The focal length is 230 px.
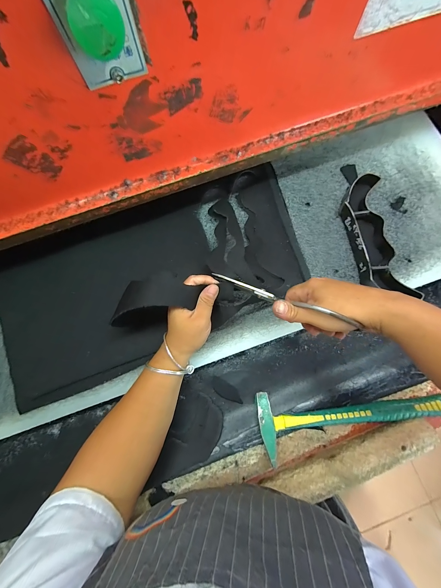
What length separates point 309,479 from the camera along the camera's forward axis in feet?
1.065

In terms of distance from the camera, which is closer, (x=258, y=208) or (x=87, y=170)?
(x=87, y=170)

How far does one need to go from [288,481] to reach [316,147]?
0.592 metres

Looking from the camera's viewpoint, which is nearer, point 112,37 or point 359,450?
point 112,37

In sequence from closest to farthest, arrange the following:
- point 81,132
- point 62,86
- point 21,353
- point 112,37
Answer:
point 112,37
point 62,86
point 81,132
point 21,353

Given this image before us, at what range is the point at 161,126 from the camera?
0.283 meters

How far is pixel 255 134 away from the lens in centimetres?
34.5

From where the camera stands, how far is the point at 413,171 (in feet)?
1.457

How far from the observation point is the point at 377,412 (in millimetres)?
350

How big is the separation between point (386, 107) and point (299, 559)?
0.587 meters

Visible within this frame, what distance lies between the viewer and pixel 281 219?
1.342ft

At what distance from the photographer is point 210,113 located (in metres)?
0.289

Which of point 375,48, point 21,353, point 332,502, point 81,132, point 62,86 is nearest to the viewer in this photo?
point 62,86

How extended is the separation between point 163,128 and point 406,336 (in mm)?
365

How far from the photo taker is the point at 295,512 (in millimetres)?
213

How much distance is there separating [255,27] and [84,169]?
0.820 feet

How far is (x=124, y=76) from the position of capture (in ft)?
0.729

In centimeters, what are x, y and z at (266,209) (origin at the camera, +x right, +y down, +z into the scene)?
(8.6, -15.7, 41.9)

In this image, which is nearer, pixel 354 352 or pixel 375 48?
pixel 375 48

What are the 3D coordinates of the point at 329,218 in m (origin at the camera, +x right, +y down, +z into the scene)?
(0.206, -0.142, 0.428)

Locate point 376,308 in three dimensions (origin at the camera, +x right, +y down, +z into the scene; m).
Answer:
(0.158, 0.015, 0.229)

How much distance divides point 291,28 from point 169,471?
23.15 inches

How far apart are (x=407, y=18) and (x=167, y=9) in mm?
289
